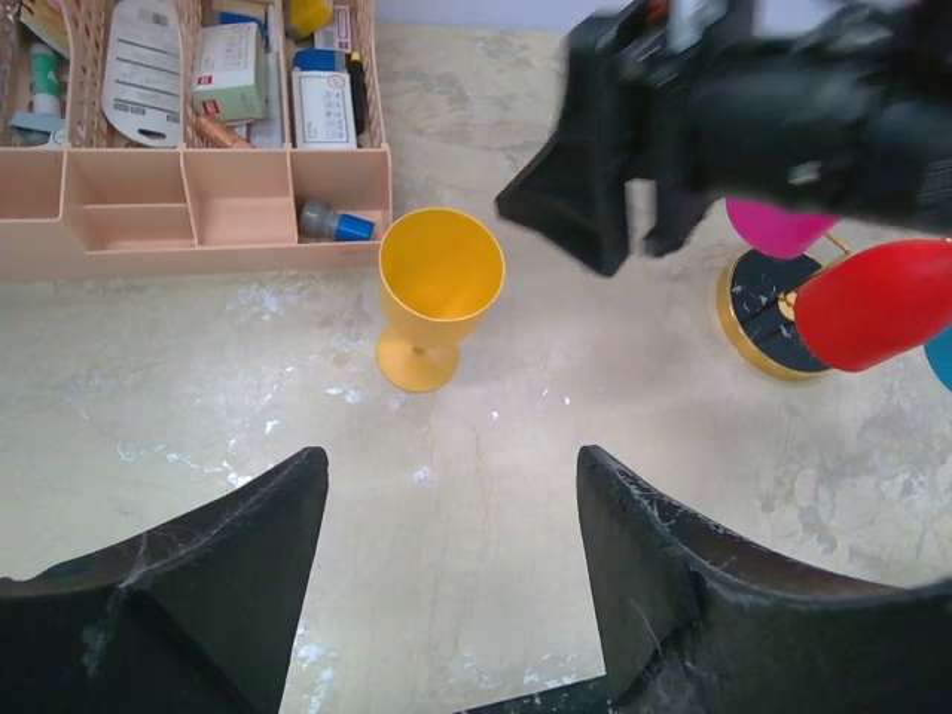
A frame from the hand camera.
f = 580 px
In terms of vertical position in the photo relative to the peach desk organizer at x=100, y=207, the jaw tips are further down.
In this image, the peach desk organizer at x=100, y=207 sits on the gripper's left.
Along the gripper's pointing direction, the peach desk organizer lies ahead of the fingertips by 0.311 m.
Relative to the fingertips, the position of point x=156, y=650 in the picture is lower.
